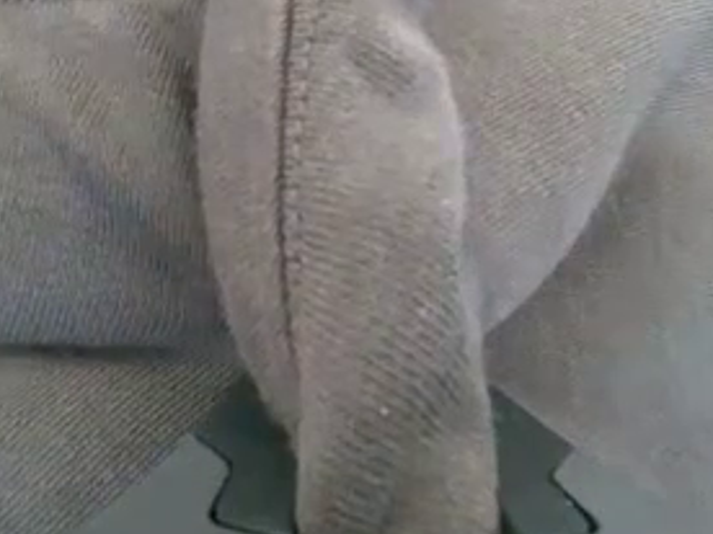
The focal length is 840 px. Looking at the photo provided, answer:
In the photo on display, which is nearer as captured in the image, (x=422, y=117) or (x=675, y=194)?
(x=422, y=117)

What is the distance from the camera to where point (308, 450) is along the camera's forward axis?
0.072 metres

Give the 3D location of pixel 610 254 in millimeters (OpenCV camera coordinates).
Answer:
(34, -2, 116)

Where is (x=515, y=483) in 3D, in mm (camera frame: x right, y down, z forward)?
(13, 18, 70)

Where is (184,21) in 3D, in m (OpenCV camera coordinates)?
(-0.022, -0.031, 0.103)

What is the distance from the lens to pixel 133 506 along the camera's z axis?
0.208 ft

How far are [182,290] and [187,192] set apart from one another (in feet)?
0.040

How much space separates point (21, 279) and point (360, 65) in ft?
0.168

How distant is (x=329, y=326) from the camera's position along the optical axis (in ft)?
0.245

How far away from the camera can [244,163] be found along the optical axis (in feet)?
0.277

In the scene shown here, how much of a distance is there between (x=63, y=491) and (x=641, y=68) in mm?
91

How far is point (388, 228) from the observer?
0.077 meters

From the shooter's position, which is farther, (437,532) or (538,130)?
(538,130)

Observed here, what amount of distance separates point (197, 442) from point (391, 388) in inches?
0.71

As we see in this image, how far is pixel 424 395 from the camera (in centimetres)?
7.1

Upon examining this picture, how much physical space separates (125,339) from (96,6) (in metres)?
0.043

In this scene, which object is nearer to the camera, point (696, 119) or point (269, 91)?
point (269, 91)

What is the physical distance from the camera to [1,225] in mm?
101

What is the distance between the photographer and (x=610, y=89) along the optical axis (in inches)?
4.30

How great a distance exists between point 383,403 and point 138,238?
4.5cm

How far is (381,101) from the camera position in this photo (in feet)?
0.268
